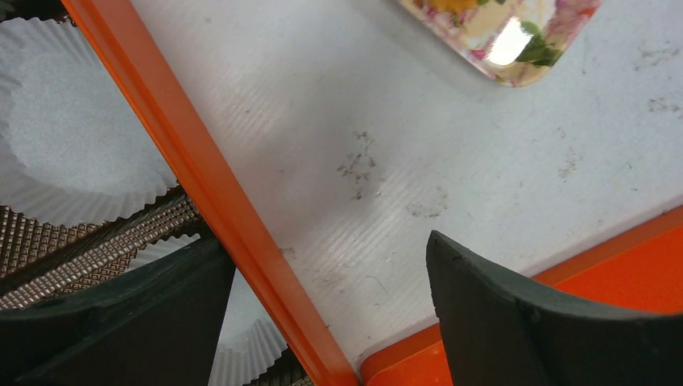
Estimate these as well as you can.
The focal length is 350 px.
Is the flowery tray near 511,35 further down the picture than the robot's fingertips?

No.

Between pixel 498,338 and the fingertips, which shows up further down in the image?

Pixel 498,338 is further down in the image.

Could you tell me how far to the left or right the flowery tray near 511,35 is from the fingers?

It's 9.3 cm right.

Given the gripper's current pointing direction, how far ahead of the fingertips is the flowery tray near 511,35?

Approx. 9.9 cm.

